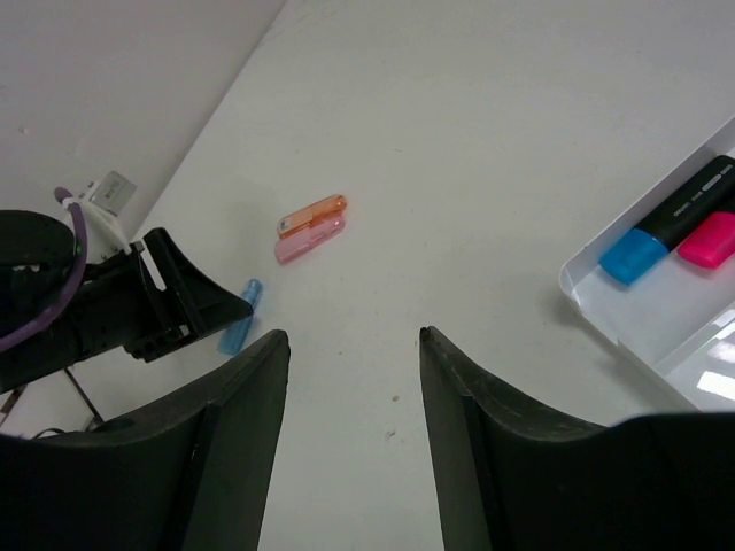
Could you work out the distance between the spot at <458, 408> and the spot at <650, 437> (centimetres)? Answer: That's roughly 5.3 cm.
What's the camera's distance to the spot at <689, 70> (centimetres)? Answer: Looks like 34.0 cm.
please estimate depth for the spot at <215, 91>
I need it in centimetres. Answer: Estimated at 72.3 cm.
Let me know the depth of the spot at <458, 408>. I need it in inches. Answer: 3.3 in.
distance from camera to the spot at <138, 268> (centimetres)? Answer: It's 35.5 cm away.
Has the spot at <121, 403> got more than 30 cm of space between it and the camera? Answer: yes
